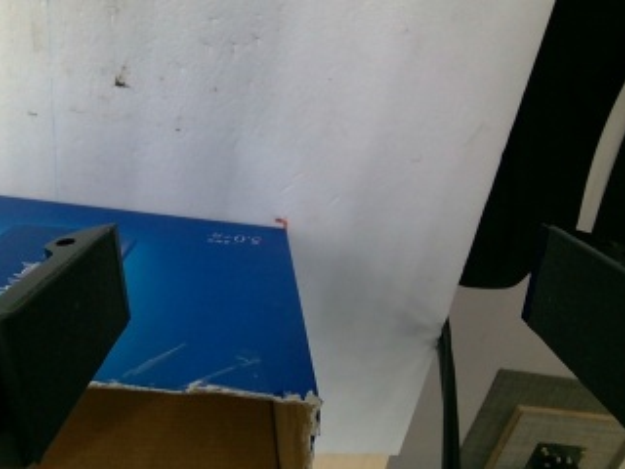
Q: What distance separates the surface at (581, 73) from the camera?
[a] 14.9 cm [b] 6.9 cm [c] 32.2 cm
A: [c] 32.2 cm
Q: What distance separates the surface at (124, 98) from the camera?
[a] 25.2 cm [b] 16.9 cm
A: [a] 25.2 cm
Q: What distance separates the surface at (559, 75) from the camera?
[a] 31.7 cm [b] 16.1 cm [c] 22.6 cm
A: [a] 31.7 cm
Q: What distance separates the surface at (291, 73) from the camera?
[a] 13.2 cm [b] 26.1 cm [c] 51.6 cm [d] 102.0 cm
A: [b] 26.1 cm
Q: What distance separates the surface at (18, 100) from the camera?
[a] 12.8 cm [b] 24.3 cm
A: [b] 24.3 cm
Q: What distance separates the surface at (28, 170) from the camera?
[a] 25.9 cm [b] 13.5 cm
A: [a] 25.9 cm
